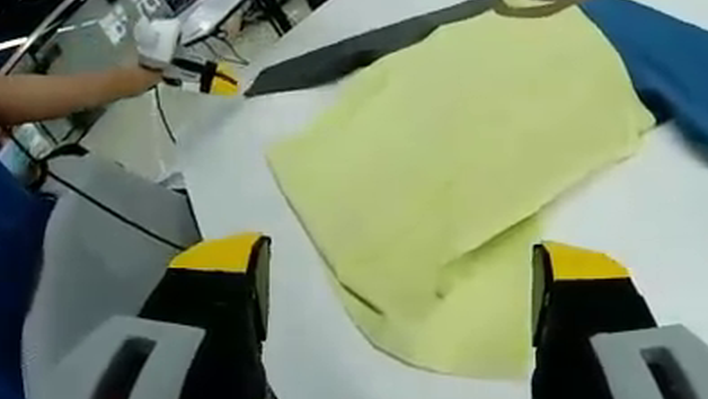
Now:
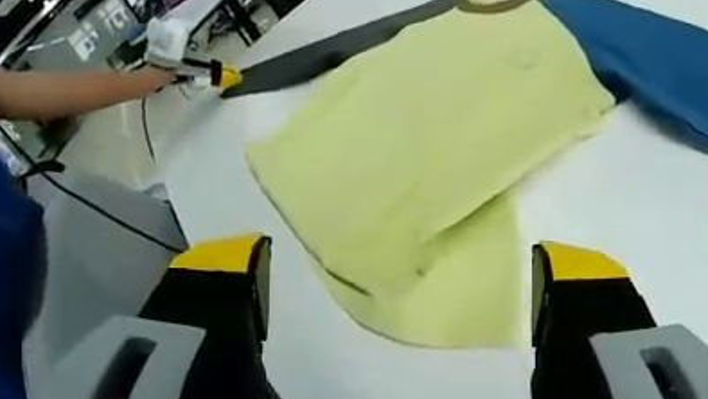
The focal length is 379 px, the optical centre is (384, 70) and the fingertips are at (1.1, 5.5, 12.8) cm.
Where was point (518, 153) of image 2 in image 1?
[550, 172]
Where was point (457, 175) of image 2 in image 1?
[485, 191]
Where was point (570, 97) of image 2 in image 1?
[608, 114]
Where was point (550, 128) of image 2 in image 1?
[586, 147]
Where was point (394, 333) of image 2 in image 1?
[405, 355]
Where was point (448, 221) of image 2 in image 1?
[474, 242]
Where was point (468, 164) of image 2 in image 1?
[498, 180]
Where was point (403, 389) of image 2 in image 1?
out of view
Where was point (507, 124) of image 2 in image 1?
[541, 140]
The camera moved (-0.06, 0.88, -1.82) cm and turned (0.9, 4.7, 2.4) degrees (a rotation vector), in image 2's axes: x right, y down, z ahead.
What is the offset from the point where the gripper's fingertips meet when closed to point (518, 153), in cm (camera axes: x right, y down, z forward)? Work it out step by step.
Same point in image 1: (550, 172)
Lens distortion: too large to triangulate
Depth by eye ≈ 26.5 cm
Right of the camera ≈ 10.0 cm
Down from the camera ≈ 6.2 cm
From the fingertips = (right, down, depth) − fingertips = (10.0, 6.2, 26.5) − (1.1, 5.5, 12.8) = (8.9, 0.7, 13.7) cm
Is that point where the fingertips would close? no
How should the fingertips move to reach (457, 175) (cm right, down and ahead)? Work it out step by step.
Same point in image 1: (485, 191)
Lens distortion: too large to triangulate
Depth by eye ≈ 27.8 cm
Right of the camera ≈ 5.6 cm
Down from the camera ≈ 8.0 cm
From the fingertips = (right, down, depth) − fingertips = (5.6, 8.0, 27.8) − (1.1, 5.5, 12.8) = (4.5, 2.5, 15.0) cm
Is that point where the fingertips would close? no
